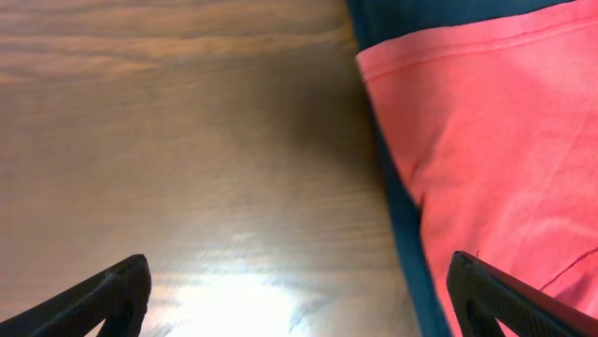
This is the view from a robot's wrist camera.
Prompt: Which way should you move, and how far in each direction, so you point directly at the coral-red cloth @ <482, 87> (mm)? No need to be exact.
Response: right: 122, then up: 37

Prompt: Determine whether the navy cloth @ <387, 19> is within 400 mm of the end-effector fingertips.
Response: yes

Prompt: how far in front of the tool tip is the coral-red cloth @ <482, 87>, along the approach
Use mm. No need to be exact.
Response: 131

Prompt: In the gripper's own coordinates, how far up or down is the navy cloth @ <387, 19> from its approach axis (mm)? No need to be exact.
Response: up: 77

